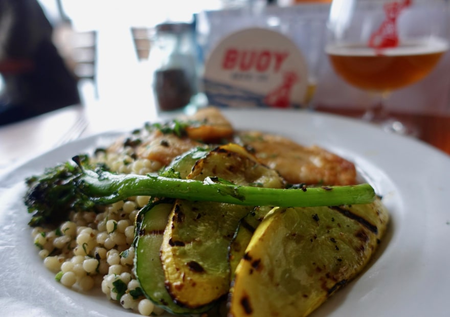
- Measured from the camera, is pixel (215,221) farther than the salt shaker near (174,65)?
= no
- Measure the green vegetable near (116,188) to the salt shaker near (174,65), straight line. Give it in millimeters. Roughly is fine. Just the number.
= 248
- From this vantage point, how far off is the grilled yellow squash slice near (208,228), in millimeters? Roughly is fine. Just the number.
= 192
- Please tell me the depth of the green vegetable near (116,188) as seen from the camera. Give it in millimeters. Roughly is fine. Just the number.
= 207
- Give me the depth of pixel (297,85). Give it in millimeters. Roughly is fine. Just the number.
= 407
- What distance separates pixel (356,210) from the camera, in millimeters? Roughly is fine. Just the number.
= 210
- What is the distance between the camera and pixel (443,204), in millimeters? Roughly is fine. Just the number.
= 222
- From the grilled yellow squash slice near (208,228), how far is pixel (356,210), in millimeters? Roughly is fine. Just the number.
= 72
